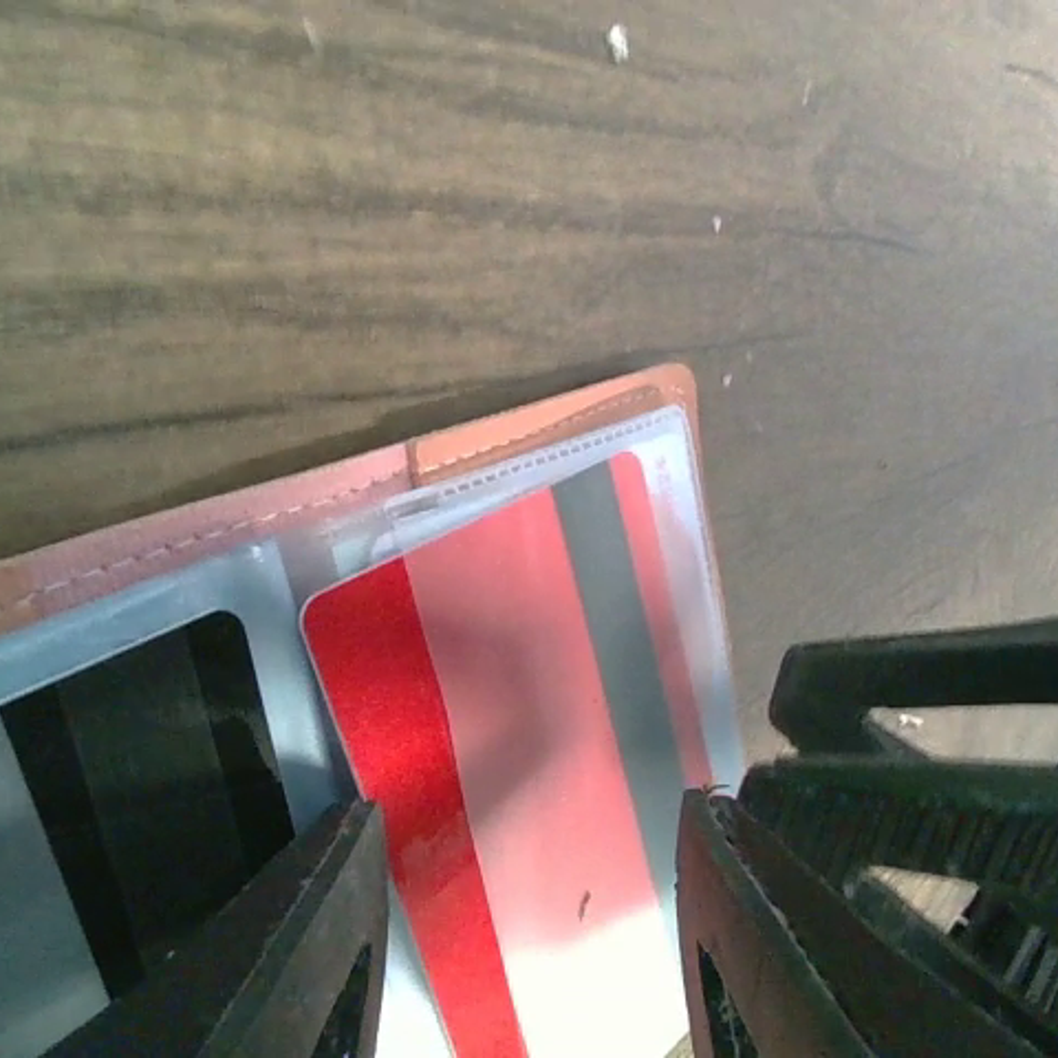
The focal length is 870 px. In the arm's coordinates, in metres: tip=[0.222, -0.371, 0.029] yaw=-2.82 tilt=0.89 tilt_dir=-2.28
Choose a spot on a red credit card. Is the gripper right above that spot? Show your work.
Red credit card: at (505, 673)
Going straight down, the gripper lands at: (458, 825)
Offset right in the image ≈ 0.007 m
Offset up in the image ≈ 0.018 m
Image right, in the arm's axes = (cos(yaw), sin(yaw)) = (cos(-2.82), sin(-2.82)) = (-0.949, -0.316)
Image up, in the arm's axes = (-sin(yaw), cos(yaw)) = (0.316, -0.949)
Move = offset right × image right + offset up × image up = 0.007 × (-0.949, -0.316) + 0.018 × (0.316, -0.949) = (-0.001, -0.019) m
Target = tip + move = (0.222, -0.371) + (-0.001, -0.019) = (0.221, -0.390) m
Distance to move = √((-0.001)² + (-0.019)²) = 0.019 m
Lined up (within 0.02 m)? 0.019 < 0.02, so yes
